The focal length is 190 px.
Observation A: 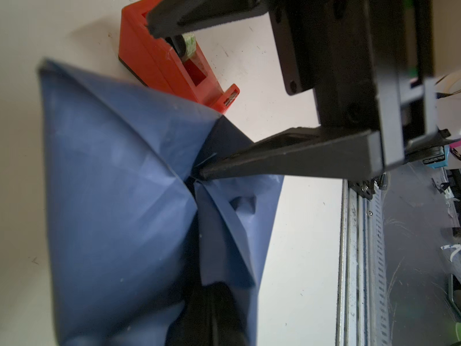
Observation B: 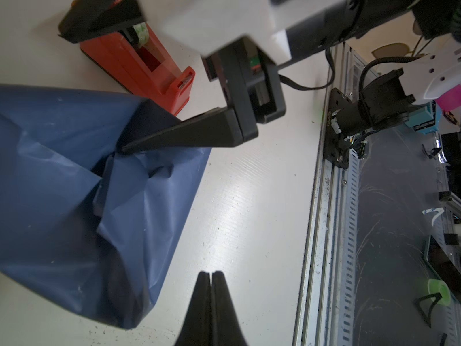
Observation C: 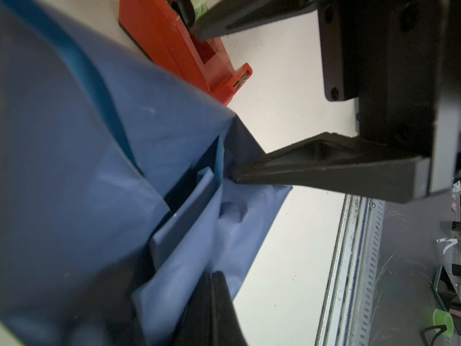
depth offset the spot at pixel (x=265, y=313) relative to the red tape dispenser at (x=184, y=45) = 0.08 meters
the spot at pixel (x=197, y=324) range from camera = 0.06 meters
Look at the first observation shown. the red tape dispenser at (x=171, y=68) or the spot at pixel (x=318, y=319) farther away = the spot at pixel (x=318, y=319)
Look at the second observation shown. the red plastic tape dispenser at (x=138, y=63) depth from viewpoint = 0.23 meters
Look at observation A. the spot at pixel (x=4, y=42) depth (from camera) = 0.18 meters
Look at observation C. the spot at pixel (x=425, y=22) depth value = 0.07 meters
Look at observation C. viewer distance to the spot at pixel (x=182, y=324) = 0.07 meters
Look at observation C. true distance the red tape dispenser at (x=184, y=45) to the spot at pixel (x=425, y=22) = 0.18 meters
